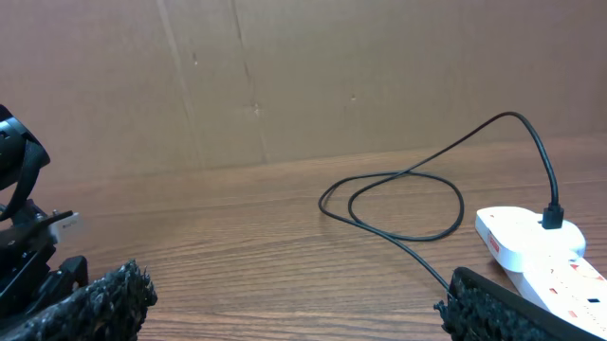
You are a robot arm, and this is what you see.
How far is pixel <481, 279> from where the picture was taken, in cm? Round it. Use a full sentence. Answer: The distance from the camera to pixel <481, 279> is 8 cm.
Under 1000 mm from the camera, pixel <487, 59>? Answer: Yes
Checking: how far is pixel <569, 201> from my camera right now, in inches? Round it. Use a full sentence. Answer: Looking through the camera, pixel <569, 201> is about 15 in away.
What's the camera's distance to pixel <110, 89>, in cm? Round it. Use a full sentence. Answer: Along the camera's viewing axis, pixel <110, 89> is 63 cm out.
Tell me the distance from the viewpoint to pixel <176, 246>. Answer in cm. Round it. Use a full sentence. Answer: The distance from the camera to pixel <176, 246> is 45 cm.
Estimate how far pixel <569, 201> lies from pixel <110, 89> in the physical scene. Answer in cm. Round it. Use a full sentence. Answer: The distance from pixel <110, 89> to pixel <569, 201> is 80 cm.
